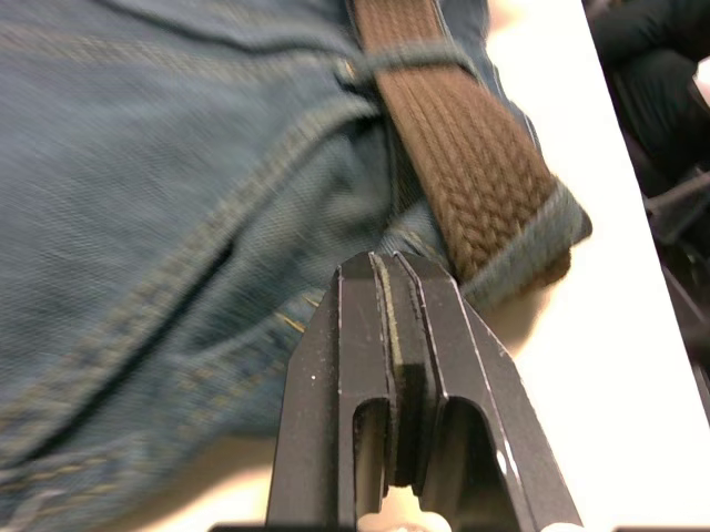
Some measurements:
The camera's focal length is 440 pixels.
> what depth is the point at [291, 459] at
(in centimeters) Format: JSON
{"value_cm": 5.3}
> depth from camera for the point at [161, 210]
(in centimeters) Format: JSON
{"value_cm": 10.4}
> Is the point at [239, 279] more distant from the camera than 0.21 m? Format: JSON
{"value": false}
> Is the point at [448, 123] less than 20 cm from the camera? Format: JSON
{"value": true}
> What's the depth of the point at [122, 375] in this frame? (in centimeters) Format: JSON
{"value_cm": 9.1}
